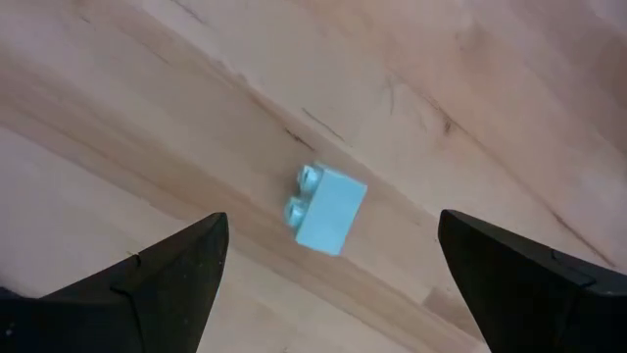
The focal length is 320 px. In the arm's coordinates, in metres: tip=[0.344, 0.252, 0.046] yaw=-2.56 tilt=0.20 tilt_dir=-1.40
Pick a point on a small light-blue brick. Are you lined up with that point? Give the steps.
Small light-blue brick: pixel (328, 208)
Where the gripper would land: (335, 212)
Gap right in the picture ~ -0.003 m
Gap up in the picture ~ 0.002 m
Picture right, in the arm's axes = (cos(yaw), sin(yaw)) = (cos(-2.56), sin(-2.56)) = (-0.836, -0.549)
Picture up, in the arm's axes = (-sin(yaw), cos(yaw)) = (0.549, -0.836)
Move = gap right * picture right + gap up * picture up = -0.003 * (-0.836, -0.549) + 0.002 * (0.549, -0.836) = (0.004, 0.000) m
Goal = tip + move = (0.344, 0.252) + (0.004, 0.000) = (0.348, 0.252) m
Length of the move = sqrt(0.004**2 + 0.000**2) = 0.004 m
Lined up (within 0.02 m)? 0.004 < 0.02, so yes
